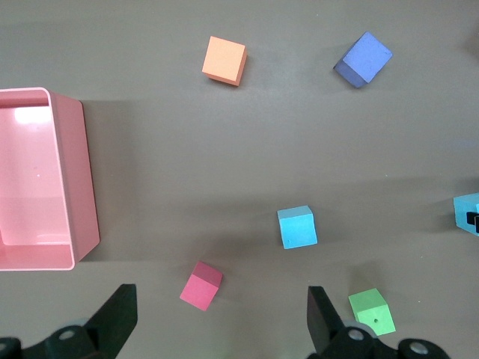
Query: If the pink-red cube seen at <202, 287> were moved to the opposite side of the gripper, would it then be to the right of the gripper from the camera's view?
[A] no [B] yes
Result: B
Query: If the light blue block seen at <296, 221> and the pink-red cube seen at <202, 287> traded places, would the light blue block seen at <296, 221> then be on the right or left of the pink-red cube seen at <202, 287> in the photo?
[A] right [B] left
Result: B
Query: To back off from the light blue block seen at <296, 221>, should the gripper head right or left in the camera's view?
[A] left [B] right
Result: A
